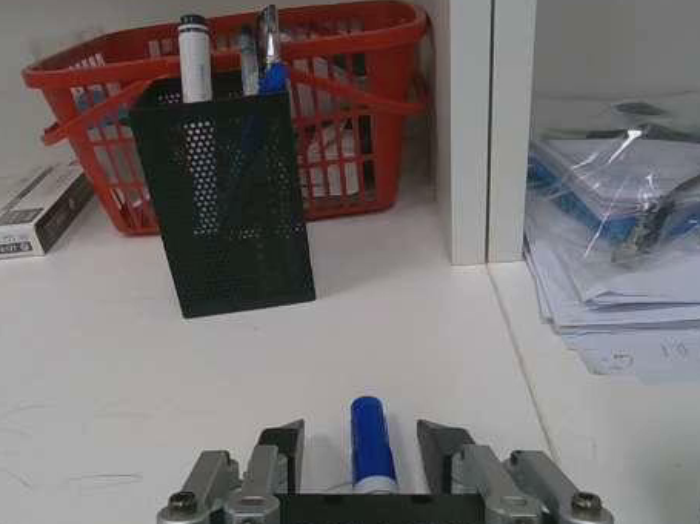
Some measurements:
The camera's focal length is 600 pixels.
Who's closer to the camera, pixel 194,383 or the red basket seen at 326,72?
It looks like pixel 194,383 is nearer.
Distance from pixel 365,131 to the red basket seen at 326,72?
0.041 m
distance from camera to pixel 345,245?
I'd say 0.375 m.
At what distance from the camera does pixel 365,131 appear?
Pixel 365,131 sits about 0.372 m away.
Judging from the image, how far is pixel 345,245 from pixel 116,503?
They're about 0.208 m apart.
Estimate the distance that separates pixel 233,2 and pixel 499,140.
Just about 0.297 m.
